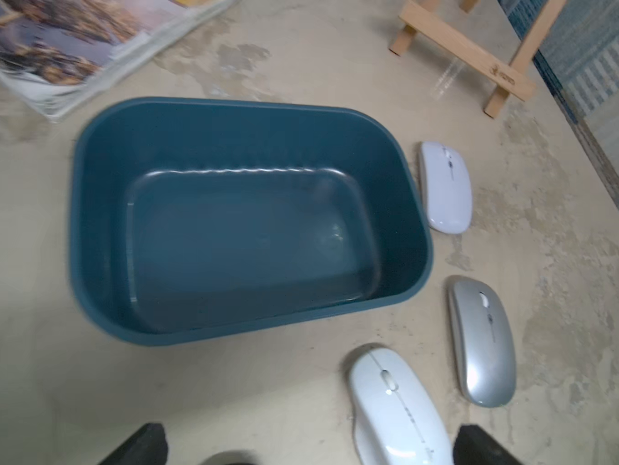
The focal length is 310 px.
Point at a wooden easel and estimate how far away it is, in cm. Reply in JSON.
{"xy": [420, 21], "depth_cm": 35.8}
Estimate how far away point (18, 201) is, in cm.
22.2
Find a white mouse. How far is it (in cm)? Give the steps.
Position in the image: (399, 433)
Edges: (356, 447), (437, 413)
Span in pixels = sqrt((437 - 356)**2 + (447 - 413)**2) = 88 px
Actual span ~ 6.7 cm
Depth = focal length * actual span / span in pixels = 310 * 6.7 / 88 = 23.6 cm
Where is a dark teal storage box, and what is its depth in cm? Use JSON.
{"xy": [248, 219], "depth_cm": 26.2}
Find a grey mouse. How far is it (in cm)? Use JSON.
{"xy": [478, 317], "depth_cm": 29.5}
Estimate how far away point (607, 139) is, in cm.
50.6
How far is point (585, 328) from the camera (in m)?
0.341
